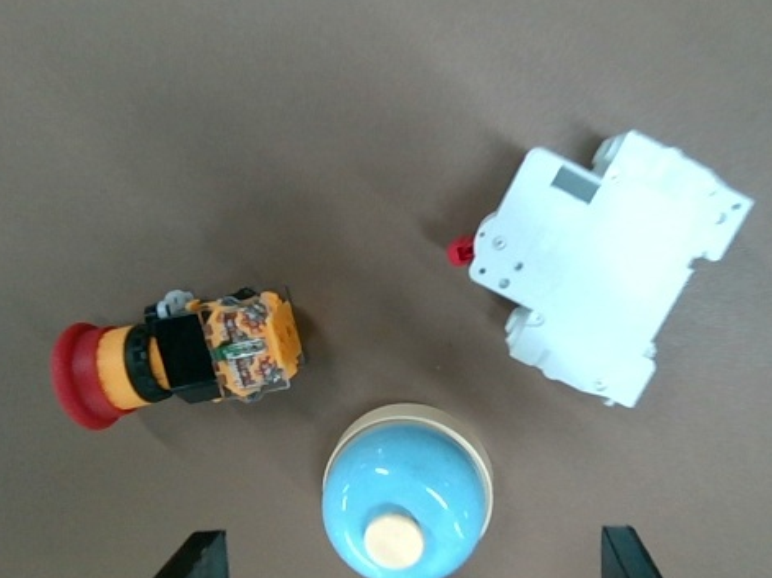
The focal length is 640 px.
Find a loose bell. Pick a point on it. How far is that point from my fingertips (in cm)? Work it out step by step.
Where the fingertips would meet: at (414, 539), depth ≈ 16.4 cm
Loose bell: at (408, 495), depth ≈ 21.0 cm
Forward = object depth - fingertip depth = 21.0 - 16.4 = 4.6 cm
Right of the fingertips ≈ -0.5 cm
Down from the fingertips ≈ 0.2 cm
Straight-line distance = √(forward² + right² + down²) = √(4.6² + (-0.5)² + 0.2²) = 4.6 cm
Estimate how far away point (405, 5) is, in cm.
21.3
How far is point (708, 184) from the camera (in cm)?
18.5
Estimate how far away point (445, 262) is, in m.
0.23
